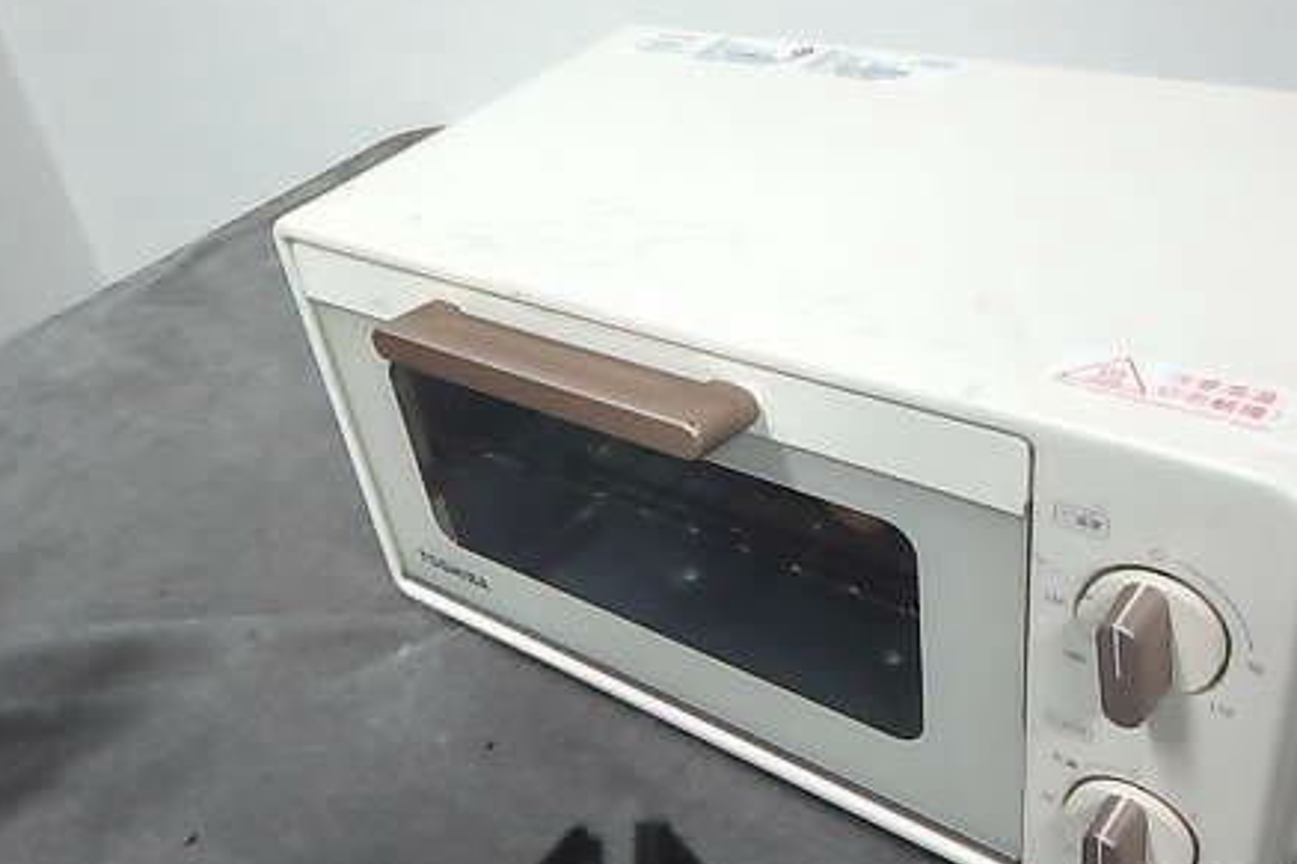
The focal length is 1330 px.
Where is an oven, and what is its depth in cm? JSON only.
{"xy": [885, 434], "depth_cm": 35.0}
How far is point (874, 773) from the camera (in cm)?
44.5
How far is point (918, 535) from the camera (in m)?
0.365
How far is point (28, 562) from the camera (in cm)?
69.1
